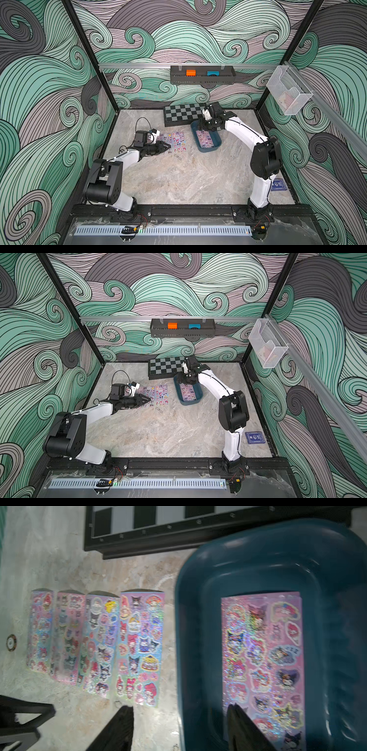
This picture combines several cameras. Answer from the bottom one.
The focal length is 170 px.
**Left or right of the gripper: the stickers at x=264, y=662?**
right

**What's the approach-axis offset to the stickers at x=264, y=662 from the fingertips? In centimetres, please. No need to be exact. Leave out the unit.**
10

